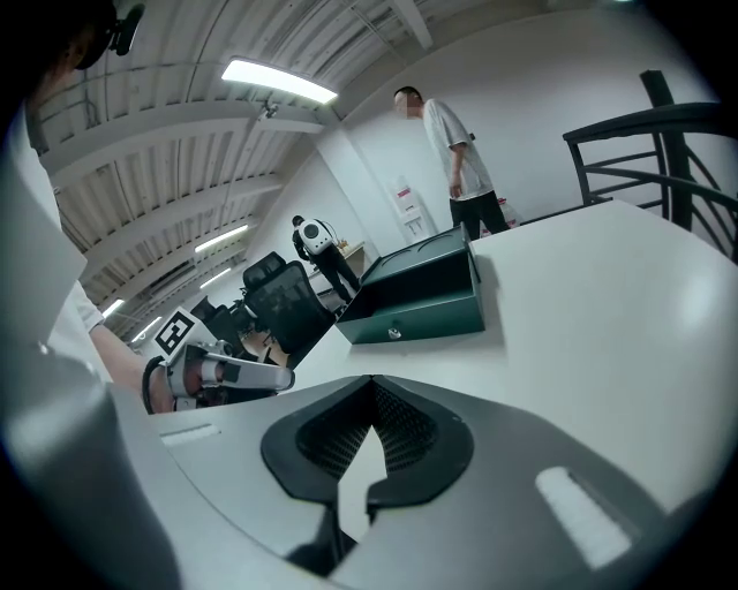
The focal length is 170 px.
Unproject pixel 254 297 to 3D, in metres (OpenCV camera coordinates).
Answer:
(-0.883, 0.040, 1.183)

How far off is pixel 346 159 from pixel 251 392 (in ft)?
10.002

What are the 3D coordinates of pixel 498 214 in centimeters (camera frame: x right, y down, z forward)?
(99.3, -60.3, 110.5)

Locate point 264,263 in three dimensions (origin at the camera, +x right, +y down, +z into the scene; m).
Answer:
(-0.813, -0.226, 1.211)

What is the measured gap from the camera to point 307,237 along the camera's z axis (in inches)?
87.66

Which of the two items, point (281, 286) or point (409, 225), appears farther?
point (409, 225)

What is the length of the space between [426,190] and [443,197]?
0.258m

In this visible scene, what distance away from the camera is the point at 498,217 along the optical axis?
1.113 m

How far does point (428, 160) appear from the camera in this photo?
1.932 m

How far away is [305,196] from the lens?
3012 millimetres

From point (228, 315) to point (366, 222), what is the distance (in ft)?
7.713

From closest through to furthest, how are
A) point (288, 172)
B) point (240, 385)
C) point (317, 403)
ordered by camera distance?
point (317, 403)
point (240, 385)
point (288, 172)

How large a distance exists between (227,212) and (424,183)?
3949 millimetres

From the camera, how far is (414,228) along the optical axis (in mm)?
2302

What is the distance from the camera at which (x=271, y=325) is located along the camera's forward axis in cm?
121.1

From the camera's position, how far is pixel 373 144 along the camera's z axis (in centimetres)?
207.4

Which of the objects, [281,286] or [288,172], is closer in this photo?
[281,286]

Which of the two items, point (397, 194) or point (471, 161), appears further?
point (397, 194)

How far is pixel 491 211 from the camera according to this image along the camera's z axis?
1095 millimetres

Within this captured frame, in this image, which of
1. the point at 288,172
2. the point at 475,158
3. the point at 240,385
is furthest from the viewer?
the point at 288,172

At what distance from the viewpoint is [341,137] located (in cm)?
211.1

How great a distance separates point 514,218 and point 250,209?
16.956 feet

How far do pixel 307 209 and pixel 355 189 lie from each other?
1.202m
